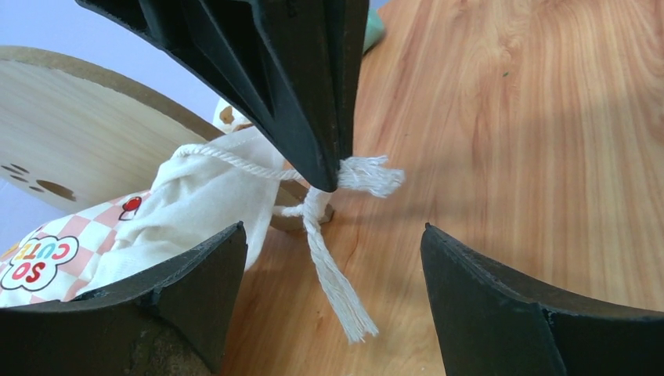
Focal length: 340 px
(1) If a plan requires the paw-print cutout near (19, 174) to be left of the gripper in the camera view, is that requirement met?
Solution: yes
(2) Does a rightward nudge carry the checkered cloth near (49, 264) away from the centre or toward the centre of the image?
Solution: toward the centre
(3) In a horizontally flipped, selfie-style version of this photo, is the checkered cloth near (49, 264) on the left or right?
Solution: right
